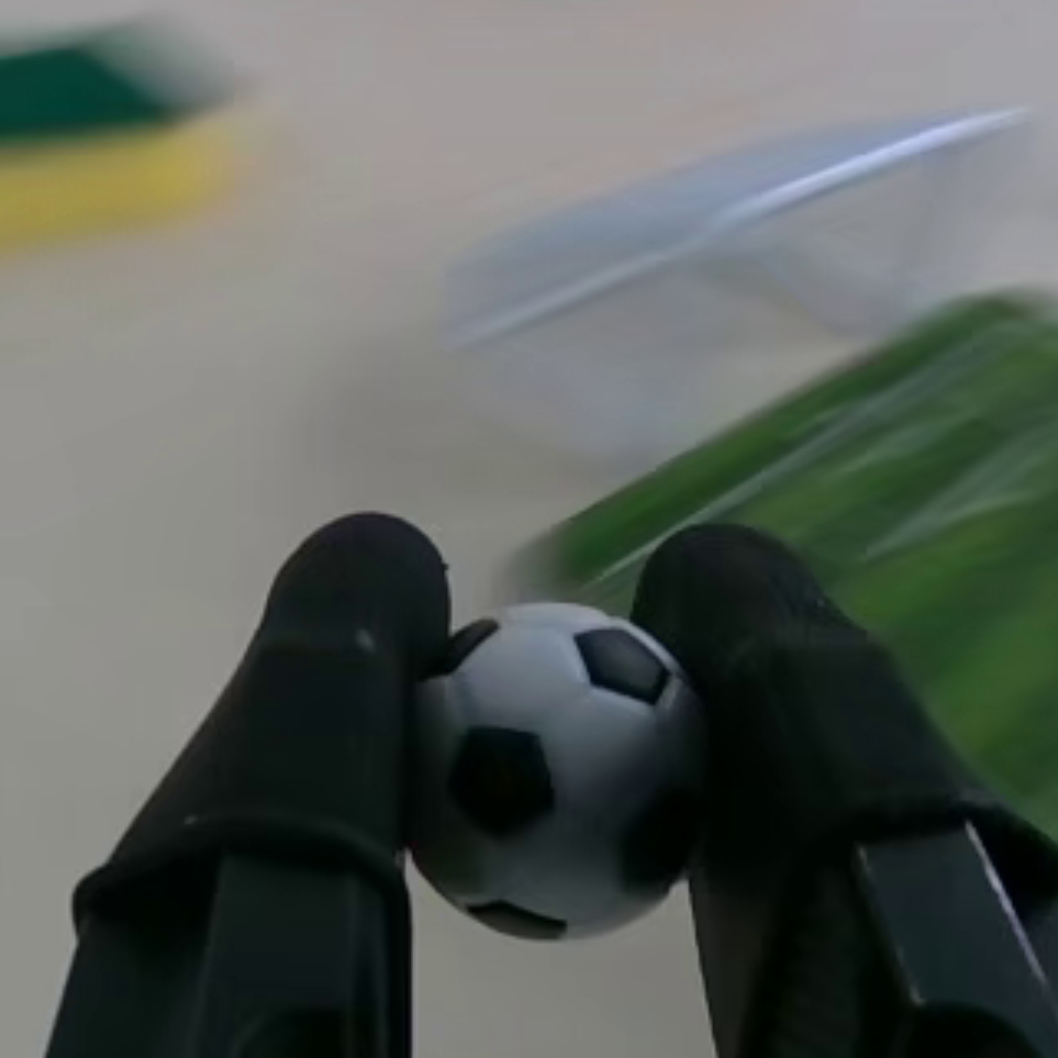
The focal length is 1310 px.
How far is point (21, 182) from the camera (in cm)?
33.1
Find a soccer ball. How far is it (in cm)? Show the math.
Position in the image: (552, 819)
Edge pixels: (555, 604), (555, 937)
Size in the image = 937 - 604 = 333 px
True size ~ 2.1 cm
Depth = focal length * true size / size in the image = 1310 * 2.1 / 333 = 8.3 cm
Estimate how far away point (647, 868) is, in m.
0.079
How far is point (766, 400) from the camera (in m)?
0.306
